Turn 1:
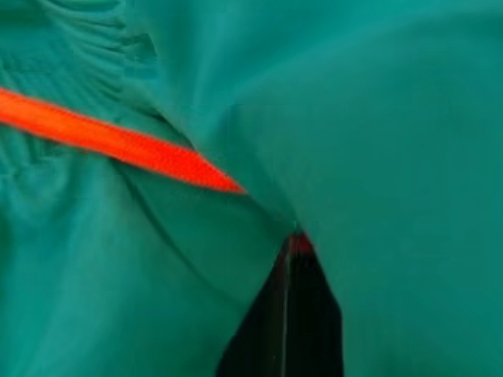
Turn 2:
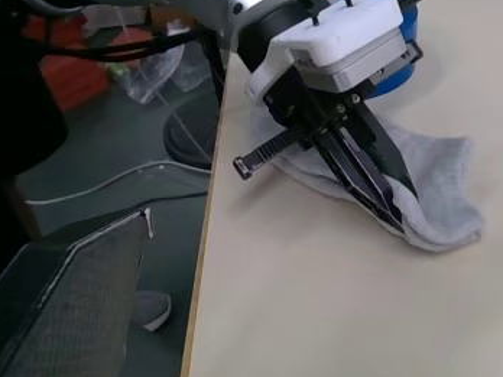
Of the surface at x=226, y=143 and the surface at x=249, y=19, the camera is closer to the surface at x=249, y=19.
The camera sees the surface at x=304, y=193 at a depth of 13.4 inches.
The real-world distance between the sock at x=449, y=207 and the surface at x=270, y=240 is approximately 4.0 inches.
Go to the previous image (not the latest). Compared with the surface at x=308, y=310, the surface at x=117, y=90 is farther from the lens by 1.0 inches.
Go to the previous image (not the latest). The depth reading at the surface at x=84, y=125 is 3.8 inches.
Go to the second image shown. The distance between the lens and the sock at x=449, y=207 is 11.6 inches.
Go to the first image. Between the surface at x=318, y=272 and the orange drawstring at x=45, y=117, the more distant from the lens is the orange drawstring at x=45, y=117.
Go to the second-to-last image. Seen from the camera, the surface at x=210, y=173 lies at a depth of 3.6 inches.
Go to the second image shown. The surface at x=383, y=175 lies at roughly 11.2 inches from the camera.
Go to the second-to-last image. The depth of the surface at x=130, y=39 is 3.6 inches.
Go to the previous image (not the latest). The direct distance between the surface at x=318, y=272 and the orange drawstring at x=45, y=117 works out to 2.2 inches.
